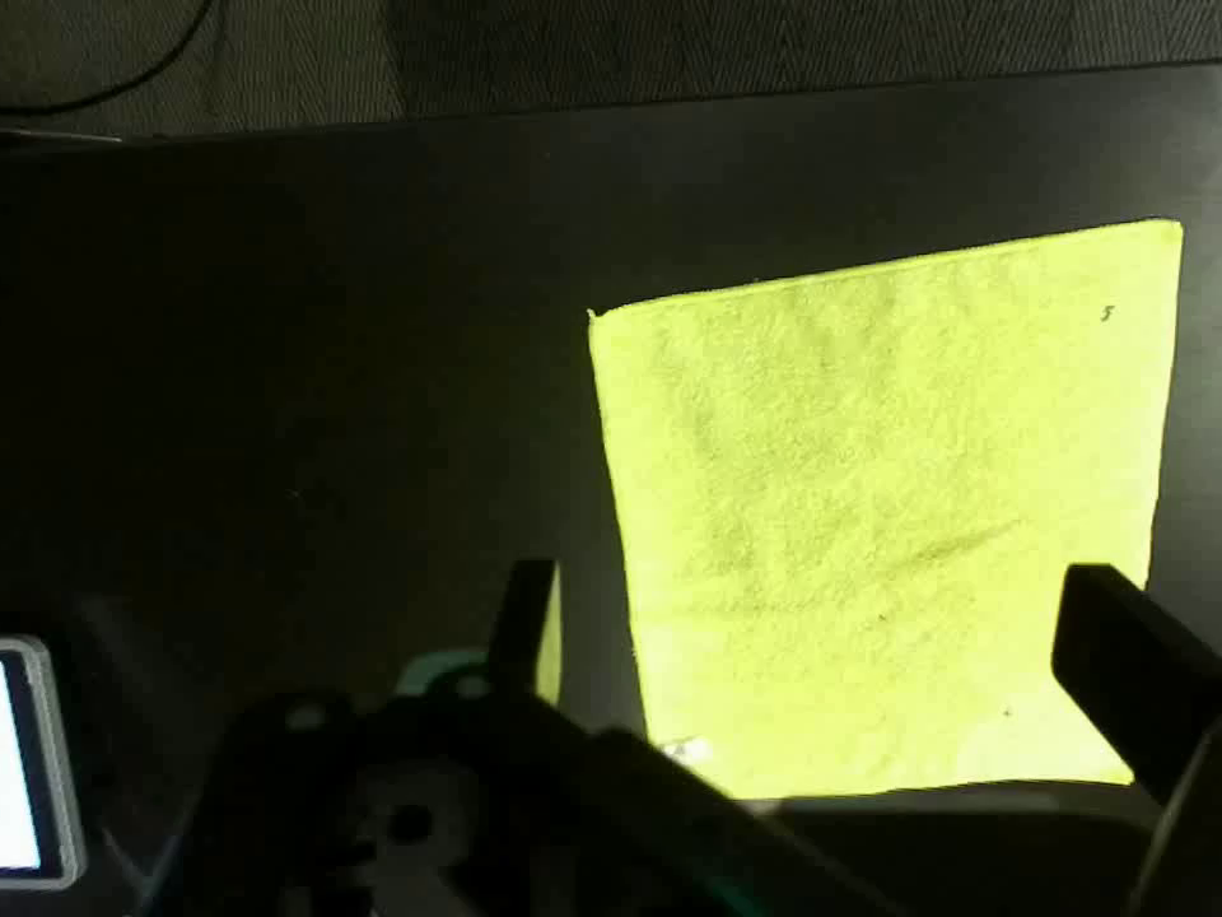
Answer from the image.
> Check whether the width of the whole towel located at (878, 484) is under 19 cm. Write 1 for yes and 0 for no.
0
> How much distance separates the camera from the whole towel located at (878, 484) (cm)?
approximately 55.8 cm
